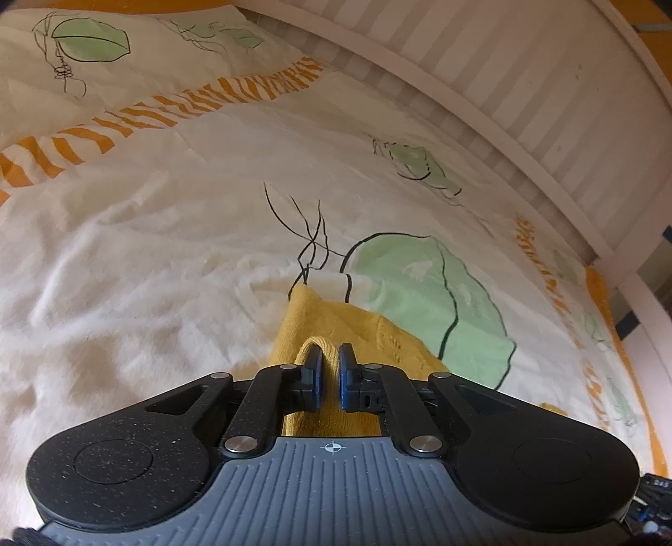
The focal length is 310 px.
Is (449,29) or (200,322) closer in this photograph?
(200,322)

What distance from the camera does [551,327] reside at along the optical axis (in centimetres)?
43.4

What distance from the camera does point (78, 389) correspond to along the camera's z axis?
100 millimetres

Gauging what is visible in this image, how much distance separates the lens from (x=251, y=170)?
30.4 cm

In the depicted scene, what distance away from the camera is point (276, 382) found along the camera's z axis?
0.299ft

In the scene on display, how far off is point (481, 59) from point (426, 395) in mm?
1040

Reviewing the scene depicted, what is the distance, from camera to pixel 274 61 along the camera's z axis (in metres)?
0.67

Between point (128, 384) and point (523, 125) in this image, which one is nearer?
point (128, 384)

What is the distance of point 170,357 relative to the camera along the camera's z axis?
5.53 inches

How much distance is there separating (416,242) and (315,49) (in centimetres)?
80.5

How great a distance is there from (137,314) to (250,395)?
0.333 feet

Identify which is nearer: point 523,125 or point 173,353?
point 173,353

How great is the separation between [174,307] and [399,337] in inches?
6.75

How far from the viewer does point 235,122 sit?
1.195 feet

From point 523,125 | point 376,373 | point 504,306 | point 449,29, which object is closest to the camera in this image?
point 376,373

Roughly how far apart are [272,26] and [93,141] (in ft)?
2.90

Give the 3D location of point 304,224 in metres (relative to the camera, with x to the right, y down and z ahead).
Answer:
(-0.026, -0.054, 0.292)

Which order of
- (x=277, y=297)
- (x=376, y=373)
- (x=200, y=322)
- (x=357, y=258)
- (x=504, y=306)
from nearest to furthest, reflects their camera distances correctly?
(x=376, y=373), (x=200, y=322), (x=277, y=297), (x=357, y=258), (x=504, y=306)

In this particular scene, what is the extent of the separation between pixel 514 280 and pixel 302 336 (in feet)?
1.46

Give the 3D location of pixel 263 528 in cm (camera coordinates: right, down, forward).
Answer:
(-1.1, 4.1, 3.9)

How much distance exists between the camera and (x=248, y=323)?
18.3cm

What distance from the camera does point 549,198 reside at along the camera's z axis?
86.1cm

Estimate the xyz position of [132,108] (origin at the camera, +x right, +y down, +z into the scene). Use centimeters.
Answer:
(-24.3, -21.1, 28.1)
